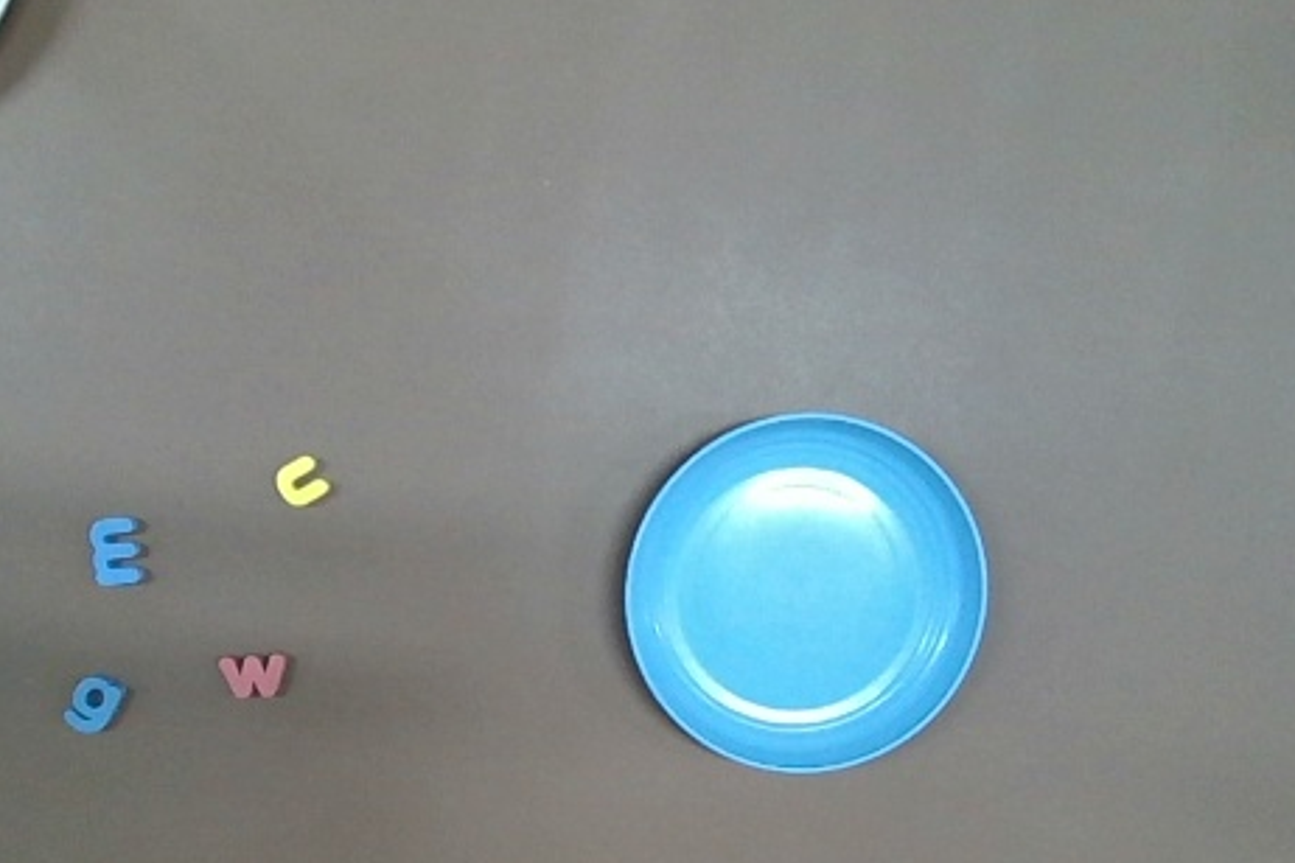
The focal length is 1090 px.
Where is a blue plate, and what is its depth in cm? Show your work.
Location: (805, 592)
Edges: (623, 592), (988, 592)
Size in pixels = 988 - 623 = 365 px
Actual size ≈ 19.8 cm
Depth = focal length × actual size / size in pixels = 1090 × 19.8 / 365 = 59.1 cm
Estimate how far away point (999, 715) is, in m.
0.621
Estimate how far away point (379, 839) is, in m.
0.621
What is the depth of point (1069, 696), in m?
0.621
